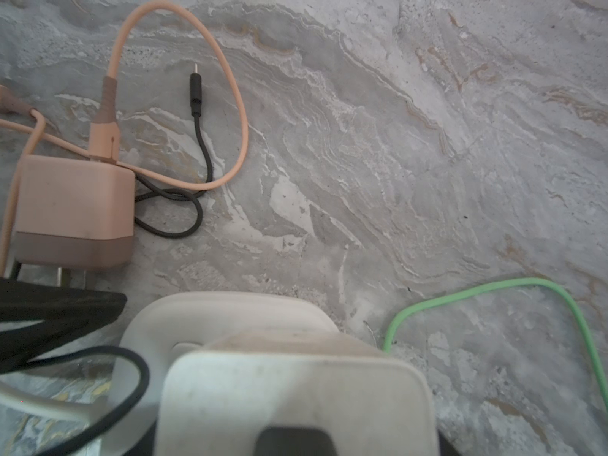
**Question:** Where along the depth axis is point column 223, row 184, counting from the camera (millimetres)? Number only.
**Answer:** 147

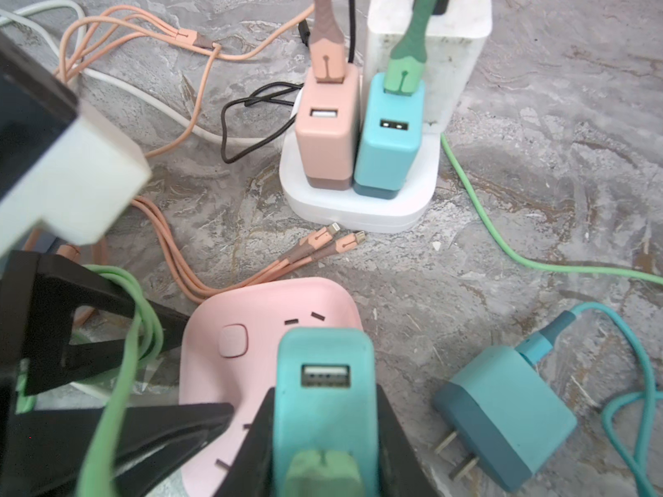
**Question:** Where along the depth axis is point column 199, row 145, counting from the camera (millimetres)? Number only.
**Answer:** 218

